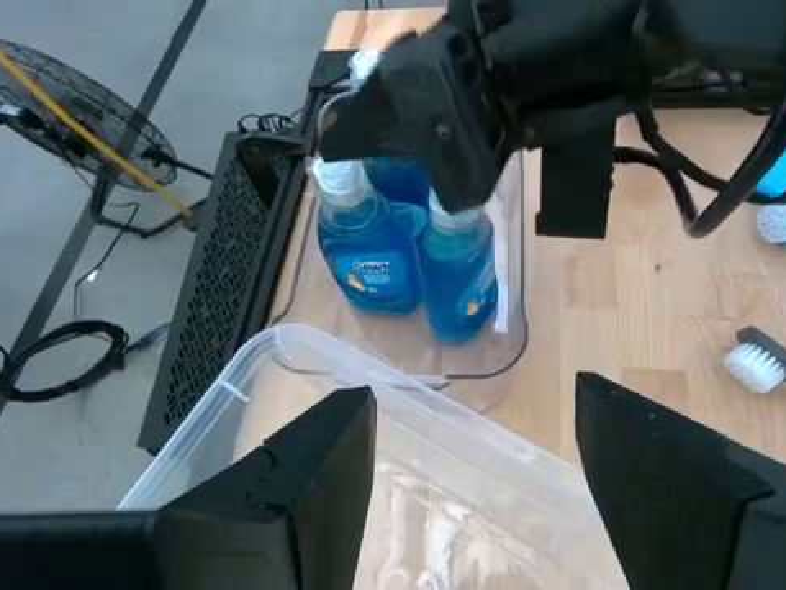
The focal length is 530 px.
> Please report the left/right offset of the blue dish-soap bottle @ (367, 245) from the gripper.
48 millimetres to the left
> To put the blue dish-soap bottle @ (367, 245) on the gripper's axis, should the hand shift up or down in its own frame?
down
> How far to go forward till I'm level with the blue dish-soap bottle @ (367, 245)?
268 millimetres
